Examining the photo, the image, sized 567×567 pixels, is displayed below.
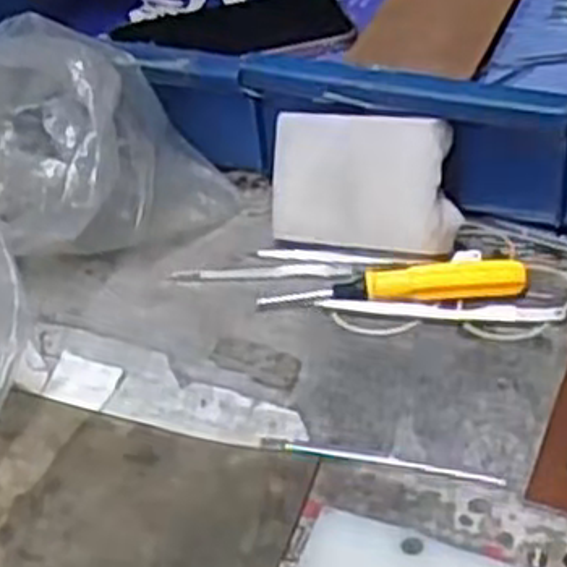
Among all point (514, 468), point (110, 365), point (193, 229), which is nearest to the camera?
point (514, 468)

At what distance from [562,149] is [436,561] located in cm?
19.1

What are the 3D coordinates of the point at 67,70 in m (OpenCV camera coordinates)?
(-0.096, -0.095, 0.479)

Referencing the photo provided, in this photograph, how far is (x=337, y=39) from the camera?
653 millimetres

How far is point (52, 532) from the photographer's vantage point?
1.352 feet

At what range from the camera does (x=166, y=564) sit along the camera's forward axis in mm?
399

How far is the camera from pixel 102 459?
43.6 centimetres

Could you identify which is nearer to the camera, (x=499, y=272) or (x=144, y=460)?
(x=144, y=460)

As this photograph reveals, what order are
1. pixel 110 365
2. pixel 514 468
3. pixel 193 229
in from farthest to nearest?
pixel 193 229 > pixel 110 365 > pixel 514 468

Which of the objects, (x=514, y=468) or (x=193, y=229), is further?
(x=193, y=229)

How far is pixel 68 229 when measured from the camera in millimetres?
491

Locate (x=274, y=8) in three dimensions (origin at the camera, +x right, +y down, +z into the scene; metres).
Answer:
(-0.006, -0.172, 0.685)

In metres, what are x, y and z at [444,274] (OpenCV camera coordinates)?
(0.070, -0.004, 0.489)

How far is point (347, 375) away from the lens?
46.8cm

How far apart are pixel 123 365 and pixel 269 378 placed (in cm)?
6.4

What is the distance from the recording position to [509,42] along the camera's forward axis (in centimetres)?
63.5

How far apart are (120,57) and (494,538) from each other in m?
0.27

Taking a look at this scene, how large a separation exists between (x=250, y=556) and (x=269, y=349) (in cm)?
10.7

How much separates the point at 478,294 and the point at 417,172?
5.9 centimetres

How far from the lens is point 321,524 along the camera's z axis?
15.83 inches

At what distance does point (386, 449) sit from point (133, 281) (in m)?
0.15

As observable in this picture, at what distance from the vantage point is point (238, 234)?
54.4cm

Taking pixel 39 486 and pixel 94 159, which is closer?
pixel 39 486
